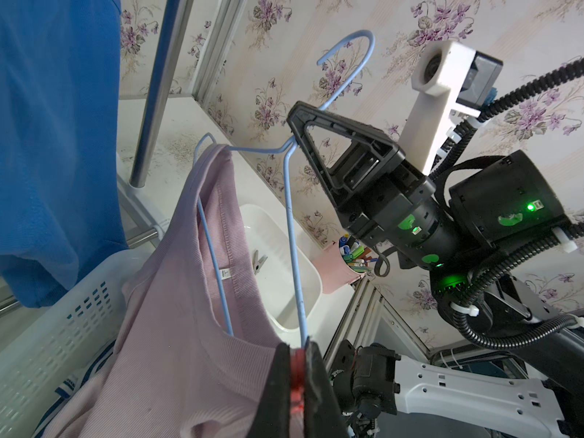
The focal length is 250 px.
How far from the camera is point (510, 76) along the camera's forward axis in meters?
0.433

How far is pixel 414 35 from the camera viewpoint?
0.480 metres

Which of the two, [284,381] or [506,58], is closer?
[284,381]

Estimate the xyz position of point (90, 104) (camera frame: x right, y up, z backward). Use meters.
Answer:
(-0.213, 0.114, -0.265)

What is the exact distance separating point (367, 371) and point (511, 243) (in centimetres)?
30.6

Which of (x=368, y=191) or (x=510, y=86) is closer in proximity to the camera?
(x=368, y=191)

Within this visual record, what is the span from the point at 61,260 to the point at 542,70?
2.308ft

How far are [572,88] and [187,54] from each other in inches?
32.19

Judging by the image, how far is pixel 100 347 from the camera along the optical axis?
324mm

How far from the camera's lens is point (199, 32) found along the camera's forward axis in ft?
2.072

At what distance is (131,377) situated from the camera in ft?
0.737

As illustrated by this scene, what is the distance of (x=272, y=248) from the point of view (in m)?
0.573

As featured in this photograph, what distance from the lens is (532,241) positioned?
18.9 centimetres

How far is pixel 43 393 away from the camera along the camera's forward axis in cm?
27.0

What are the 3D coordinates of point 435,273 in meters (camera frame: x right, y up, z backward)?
(0.139, -0.049, -0.234)

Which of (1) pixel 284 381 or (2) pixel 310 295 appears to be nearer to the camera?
(1) pixel 284 381

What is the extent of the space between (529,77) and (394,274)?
0.488m
